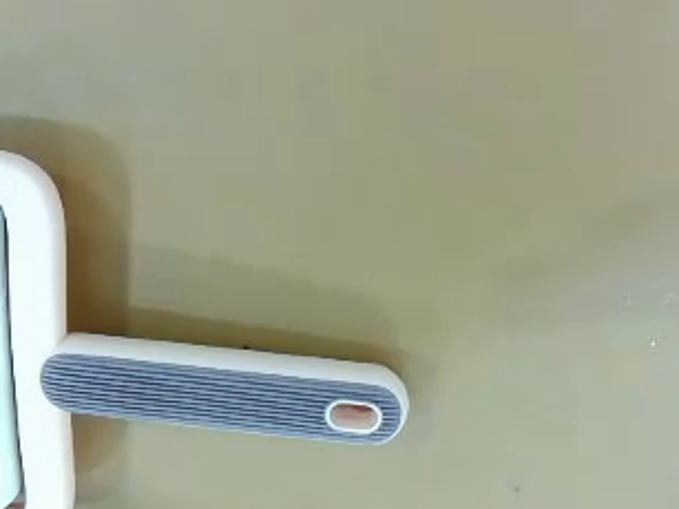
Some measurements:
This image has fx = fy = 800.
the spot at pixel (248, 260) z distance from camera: 24 cm
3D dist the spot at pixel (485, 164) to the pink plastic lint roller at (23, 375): 15 cm
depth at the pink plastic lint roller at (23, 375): 23 cm
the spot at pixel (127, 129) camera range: 23 cm
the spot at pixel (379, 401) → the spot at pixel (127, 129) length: 11 cm
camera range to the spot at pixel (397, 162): 22 cm
